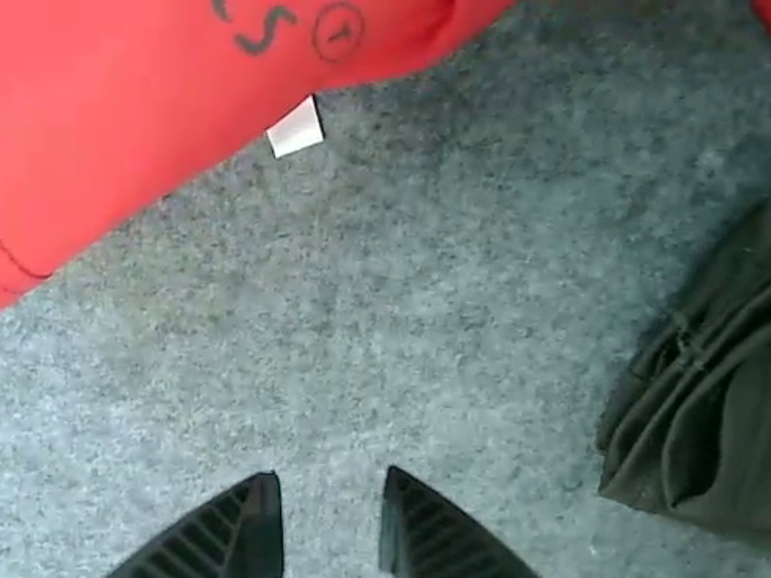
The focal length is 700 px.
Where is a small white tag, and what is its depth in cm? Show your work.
Position in the image: (299, 132)
Opposite edges: (268, 137), (318, 118)
Size in the image = sqrt((318 - 268)^2 + (137 - 118)^2) = 53 px
Actual size ≈ 1.4 cm
Distance from the camera = focal length * actual size / size in the image = 700 * 1.4 / 53 = 18.5 cm
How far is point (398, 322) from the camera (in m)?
0.21
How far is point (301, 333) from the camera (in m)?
0.21
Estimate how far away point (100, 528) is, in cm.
23.3
